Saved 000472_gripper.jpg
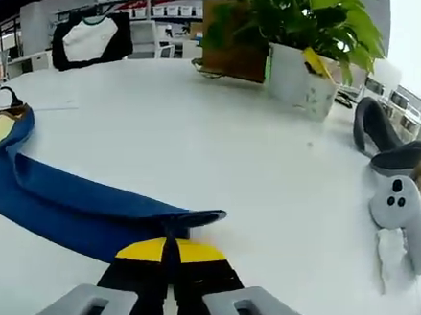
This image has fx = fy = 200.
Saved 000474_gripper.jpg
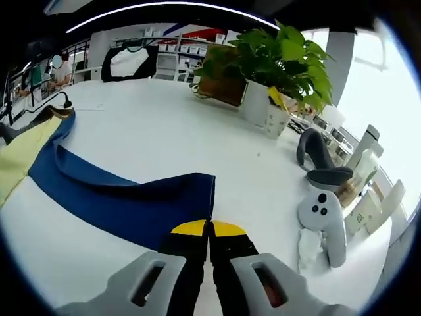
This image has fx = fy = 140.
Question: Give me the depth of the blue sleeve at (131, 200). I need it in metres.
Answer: 0.128 metres.

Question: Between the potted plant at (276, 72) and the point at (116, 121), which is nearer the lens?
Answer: The point at (116, 121).

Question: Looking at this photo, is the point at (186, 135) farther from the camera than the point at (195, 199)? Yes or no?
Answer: Yes.

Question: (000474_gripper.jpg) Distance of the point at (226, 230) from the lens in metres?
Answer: 0.088 metres.

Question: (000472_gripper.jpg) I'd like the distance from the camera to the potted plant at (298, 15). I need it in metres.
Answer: 0.288 metres.

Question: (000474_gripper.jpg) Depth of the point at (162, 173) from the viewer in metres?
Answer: 0.173 metres.

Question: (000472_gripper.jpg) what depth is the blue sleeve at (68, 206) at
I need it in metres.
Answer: 0.135 metres.

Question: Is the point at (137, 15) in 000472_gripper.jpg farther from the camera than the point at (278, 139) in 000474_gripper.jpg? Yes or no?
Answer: Yes.

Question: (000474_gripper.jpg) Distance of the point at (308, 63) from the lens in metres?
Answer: 0.222 metres.

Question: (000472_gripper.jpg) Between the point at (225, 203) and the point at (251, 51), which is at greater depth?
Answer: The point at (251, 51).

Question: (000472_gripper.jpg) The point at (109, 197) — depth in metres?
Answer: 0.151 metres.

